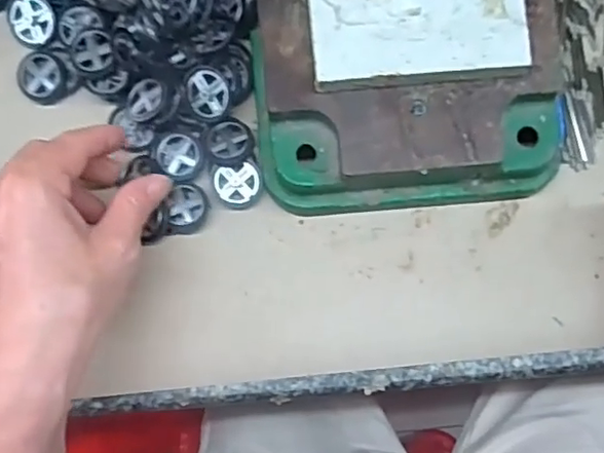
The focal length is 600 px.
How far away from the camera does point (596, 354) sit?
1.041ft

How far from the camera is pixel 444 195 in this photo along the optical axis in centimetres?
33.4

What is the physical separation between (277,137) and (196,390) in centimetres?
14.5

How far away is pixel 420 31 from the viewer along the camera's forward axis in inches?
12.31

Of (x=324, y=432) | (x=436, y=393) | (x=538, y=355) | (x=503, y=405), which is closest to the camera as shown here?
(x=538, y=355)

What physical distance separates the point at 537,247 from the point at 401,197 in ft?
0.279

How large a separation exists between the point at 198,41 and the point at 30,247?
0.150m

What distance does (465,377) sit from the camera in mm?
320

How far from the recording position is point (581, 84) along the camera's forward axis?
1.162 ft

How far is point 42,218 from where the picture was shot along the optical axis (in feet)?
0.891

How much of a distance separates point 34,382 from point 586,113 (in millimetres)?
322

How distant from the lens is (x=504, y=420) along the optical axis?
1.711 ft

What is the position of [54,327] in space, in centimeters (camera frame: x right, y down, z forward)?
(-10.4, 4.5, 26.1)

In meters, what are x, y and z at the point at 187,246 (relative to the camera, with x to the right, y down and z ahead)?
(-0.063, 0.013, 0.346)

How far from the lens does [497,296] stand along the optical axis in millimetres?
328

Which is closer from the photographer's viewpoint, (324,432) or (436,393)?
(324,432)

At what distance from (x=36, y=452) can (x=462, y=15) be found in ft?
0.937

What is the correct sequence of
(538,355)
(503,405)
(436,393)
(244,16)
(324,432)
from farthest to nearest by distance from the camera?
1. (436,393)
2. (324,432)
3. (503,405)
4. (244,16)
5. (538,355)

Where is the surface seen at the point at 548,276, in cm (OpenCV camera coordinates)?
(14.1, 2.9, 32.9)

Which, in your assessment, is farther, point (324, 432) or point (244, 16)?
point (324, 432)

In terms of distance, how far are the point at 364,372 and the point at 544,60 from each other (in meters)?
0.190

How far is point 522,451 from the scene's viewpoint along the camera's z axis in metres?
0.489

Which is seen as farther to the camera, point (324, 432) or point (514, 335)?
point (324, 432)
